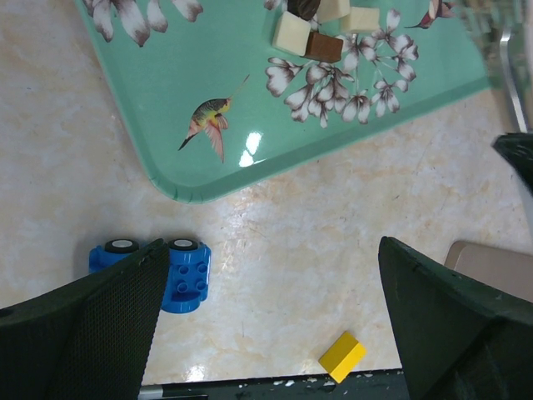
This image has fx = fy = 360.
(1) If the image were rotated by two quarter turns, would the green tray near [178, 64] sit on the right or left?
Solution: Right.
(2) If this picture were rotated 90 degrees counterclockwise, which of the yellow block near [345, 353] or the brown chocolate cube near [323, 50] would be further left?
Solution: The brown chocolate cube.
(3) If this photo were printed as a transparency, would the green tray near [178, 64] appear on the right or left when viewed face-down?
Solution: Right.
